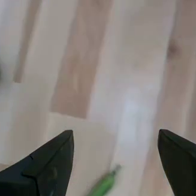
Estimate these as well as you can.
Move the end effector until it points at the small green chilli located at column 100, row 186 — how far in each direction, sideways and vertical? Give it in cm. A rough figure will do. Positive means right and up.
-1, -12
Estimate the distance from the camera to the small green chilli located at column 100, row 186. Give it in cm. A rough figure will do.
23
